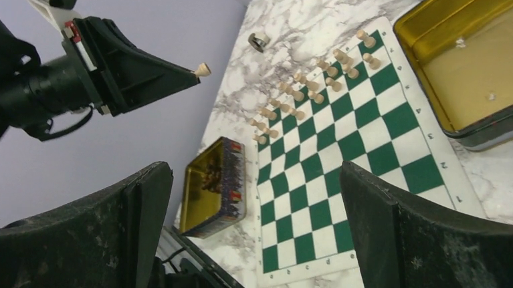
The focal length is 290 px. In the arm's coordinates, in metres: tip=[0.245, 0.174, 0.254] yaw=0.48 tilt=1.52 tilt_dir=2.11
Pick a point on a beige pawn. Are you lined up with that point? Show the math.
Beige pawn: at (362, 35)
Where the gripper would land if lowered vertically: (449, 244)
Gap right in the image ≈ -0.003 m
Gap up in the image ≈ 0.291 m
Image right, in the arm's axes = (cos(yaw), sin(yaw)) = (cos(0.48), sin(0.48)) = (0.887, 0.462)
Image up, in the arm's axes = (-sin(yaw), cos(yaw)) = (-0.462, 0.887)
Move = gap right × image right + gap up × image up = -0.003 × (0.887, 0.462) + 0.291 × (-0.462, 0.887) = (-0.137, 0.257) m
Goal = tip + move = (0.245, 0.174) + (-0.137, 0.257) = (0.108, 0.431) m
Length of the move = √((-0.137)² + 0.257²) = 0.291 m
Lined up (within 0.02 m)? 0.291 ≥ 0.02, so no
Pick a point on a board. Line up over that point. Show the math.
Board: at (372, 127)
Where the gripper would land if lowered vertically: (449, 244)
Gap right in the image ≈ -0.041 m
Gap up in the image ≈ 0.160 m
Image right, in the arm's axes = (cos(yaw), sin(yaw)) = (cos(0.48), sin(0.48)) = (0.887, 0.462)
Image up, in the arm's axes = (-sin(yaw), cos(yaw)) = (-0.462, 0.887)
Move = gap right × image right + gap up × image up = -0.041 × (0.887, 0.462) + 0.160 × (-0.462, 0.887) = (-0.110, 0.123) m
Goal = tip + move = (0.245, 0.174) + (-0.110, 0.123) = (0.135, 0.297) m
Length of the move = √((-0.110)² + 0.123²) = 0.165 m
Lined up to begin with (within 0.02 m)? 0.165 ≥ 0.02, so no
